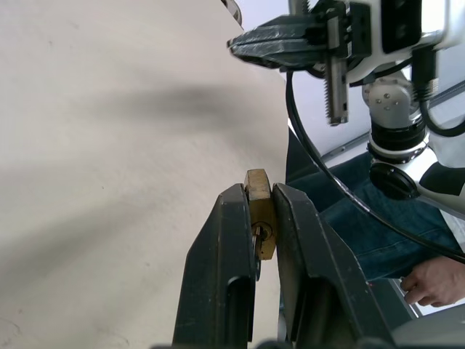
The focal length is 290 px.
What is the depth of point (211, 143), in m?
0.296
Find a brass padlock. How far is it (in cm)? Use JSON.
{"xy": [259, 218], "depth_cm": 9.2}
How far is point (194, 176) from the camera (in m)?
0.253
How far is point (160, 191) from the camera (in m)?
0.215
